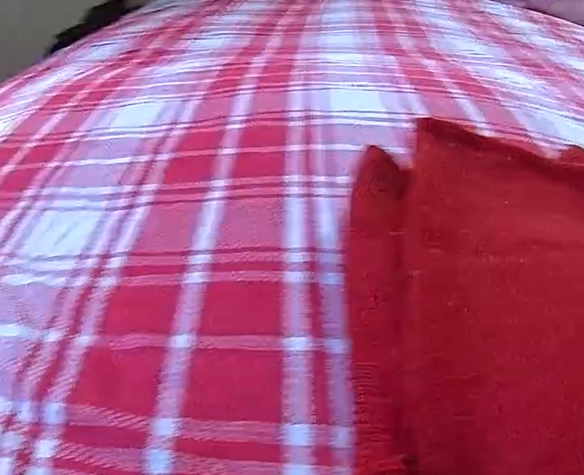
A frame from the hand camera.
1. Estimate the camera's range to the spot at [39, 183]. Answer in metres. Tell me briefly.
Estimated at 0.312 m.
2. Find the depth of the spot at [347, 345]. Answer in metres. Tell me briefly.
Maybe 0.174 m.
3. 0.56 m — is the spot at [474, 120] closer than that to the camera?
Yes
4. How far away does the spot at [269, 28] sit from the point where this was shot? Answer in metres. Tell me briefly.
0.722 m or so.
